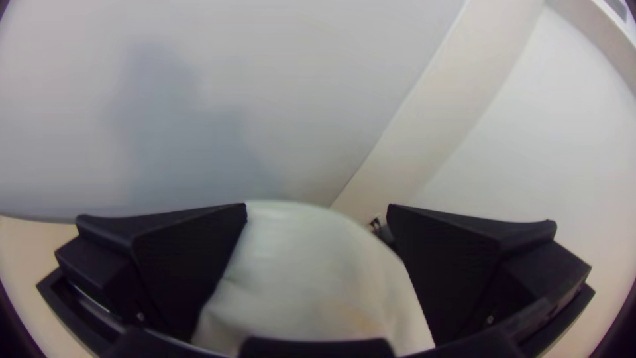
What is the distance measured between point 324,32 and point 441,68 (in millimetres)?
373

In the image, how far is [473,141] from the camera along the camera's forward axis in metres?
1.116

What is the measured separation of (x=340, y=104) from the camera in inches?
15.94

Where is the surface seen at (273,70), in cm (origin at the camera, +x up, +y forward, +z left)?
(10.9, 28.6, 6.1)

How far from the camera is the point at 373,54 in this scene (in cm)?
35.5

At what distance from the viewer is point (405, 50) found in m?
0.386

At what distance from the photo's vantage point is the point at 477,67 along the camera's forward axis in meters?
0.608

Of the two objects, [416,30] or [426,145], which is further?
[426,145]

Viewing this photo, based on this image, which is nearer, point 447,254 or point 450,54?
point 447,254

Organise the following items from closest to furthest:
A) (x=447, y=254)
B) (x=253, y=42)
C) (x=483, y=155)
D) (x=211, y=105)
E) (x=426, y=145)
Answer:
(x=447, y=254)
(x=253, y=42)
(x=211, y=105)
(x=426, y=145)
(x=483, y=155)

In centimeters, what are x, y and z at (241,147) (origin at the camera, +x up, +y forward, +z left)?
(0.7, 35.2, 12.4)

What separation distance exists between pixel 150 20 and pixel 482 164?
1491 mm

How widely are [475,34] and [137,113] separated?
0.758 metres

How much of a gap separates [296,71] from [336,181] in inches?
14.85

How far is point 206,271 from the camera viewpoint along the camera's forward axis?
6.7cm

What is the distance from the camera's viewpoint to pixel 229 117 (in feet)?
0.987

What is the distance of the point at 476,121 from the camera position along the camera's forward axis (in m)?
1.080
